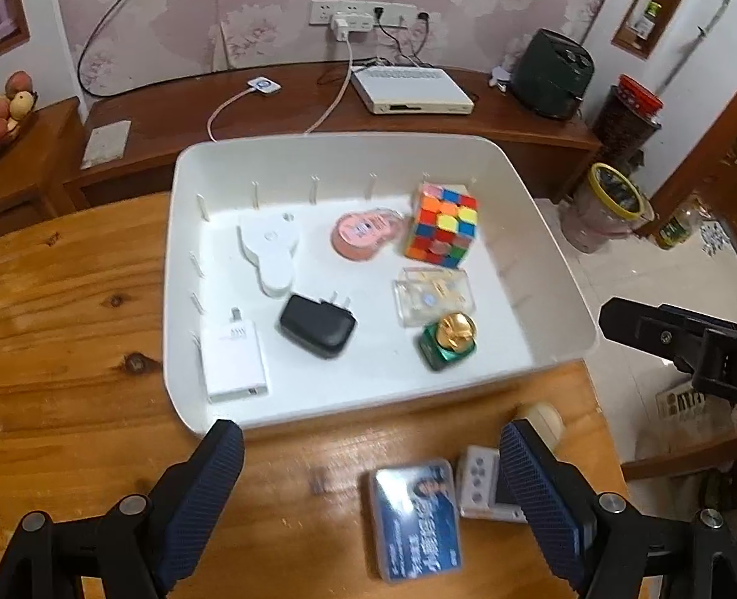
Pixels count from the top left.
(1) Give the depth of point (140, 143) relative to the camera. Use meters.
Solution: It's about 0.79 m away.
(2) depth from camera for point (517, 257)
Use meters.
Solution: The depth is 0.35 m.
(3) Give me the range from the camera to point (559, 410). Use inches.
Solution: Approximately 13 in.
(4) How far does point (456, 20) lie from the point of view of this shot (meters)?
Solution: That's 1.02 m.
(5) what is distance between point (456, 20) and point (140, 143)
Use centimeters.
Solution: Just about 104 cm.
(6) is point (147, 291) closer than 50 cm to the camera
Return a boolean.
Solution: true
